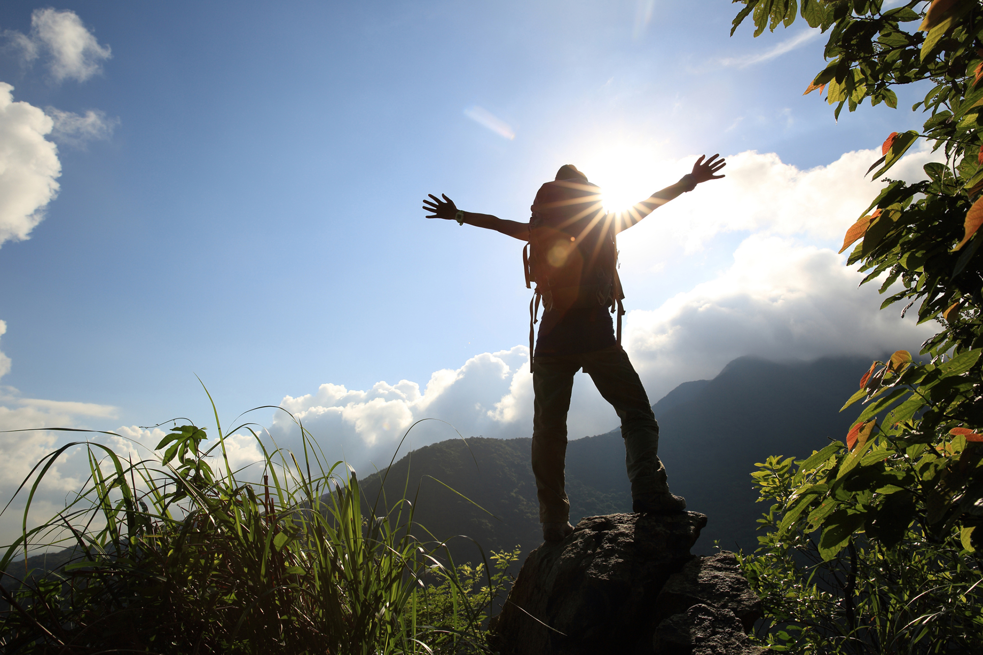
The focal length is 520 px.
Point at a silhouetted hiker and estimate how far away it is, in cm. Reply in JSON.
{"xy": [583, 328], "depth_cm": 248.4}
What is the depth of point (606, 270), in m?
2.588
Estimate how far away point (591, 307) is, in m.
2.520
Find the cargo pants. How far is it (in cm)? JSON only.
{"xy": [555, 430], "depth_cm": 244.3}
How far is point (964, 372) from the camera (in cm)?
104.2
